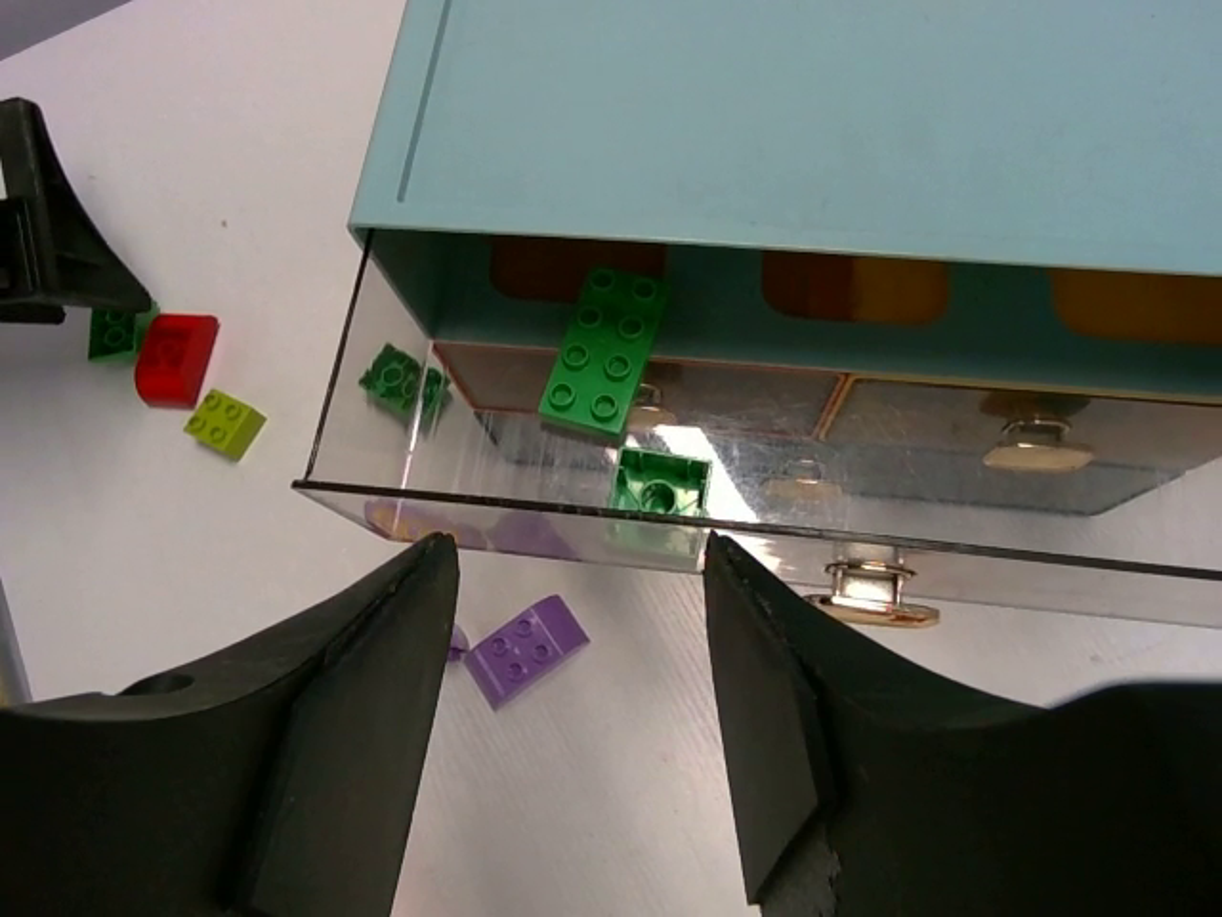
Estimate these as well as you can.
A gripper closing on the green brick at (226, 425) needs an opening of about four centimetres.
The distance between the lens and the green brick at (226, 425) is forty-five centimetres.
